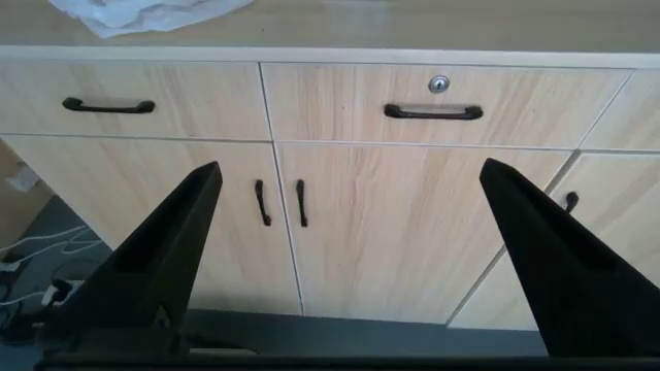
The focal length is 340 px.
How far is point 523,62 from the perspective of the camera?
368 mm

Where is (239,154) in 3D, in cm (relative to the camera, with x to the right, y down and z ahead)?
(-13.1, -4.8, 50.7)

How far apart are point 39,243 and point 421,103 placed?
156.7cm

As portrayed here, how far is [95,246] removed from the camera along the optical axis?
127.9 centimetres

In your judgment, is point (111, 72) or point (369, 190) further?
point (369, 190)

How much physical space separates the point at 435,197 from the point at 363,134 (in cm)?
20.3

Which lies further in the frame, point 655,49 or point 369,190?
point 369,190

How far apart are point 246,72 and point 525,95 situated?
13.07 inches

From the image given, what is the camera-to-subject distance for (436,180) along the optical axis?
540mm

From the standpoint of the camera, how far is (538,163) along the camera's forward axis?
0.51m

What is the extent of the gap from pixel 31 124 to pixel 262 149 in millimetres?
324

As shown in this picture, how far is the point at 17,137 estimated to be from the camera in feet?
1.63

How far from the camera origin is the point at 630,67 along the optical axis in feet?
1.23

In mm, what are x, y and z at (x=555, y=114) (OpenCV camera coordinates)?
(294, -91, 428)

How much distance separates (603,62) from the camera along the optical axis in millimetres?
367

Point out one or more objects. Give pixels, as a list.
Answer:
- cabinet doors [299, 206]

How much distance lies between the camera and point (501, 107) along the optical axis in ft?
1.37
